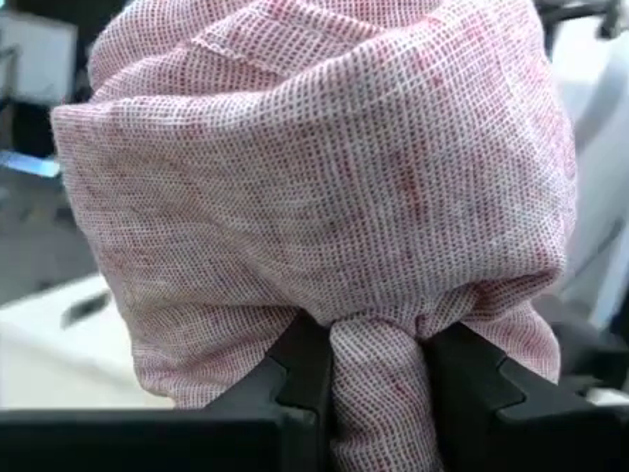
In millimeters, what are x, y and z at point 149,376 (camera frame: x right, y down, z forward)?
(-38, 33, 107)

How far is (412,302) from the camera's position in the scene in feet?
0.269

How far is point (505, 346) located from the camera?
0.092 m

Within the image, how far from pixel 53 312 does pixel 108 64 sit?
1.597 ft

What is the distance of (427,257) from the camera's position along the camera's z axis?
0.260 feet

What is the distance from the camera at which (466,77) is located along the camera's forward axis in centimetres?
7.4

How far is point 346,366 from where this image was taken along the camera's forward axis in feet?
0.254

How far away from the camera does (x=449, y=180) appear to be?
7.6 cm

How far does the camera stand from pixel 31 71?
3.886m

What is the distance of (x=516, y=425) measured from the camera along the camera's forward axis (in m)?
0.050

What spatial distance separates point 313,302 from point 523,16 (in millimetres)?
66

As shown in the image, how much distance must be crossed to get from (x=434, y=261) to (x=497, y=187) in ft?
0.055

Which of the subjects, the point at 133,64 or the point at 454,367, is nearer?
the point at 454,367

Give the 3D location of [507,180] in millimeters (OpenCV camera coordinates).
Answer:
(34, -10, 79)

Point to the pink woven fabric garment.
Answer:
(326, 182)
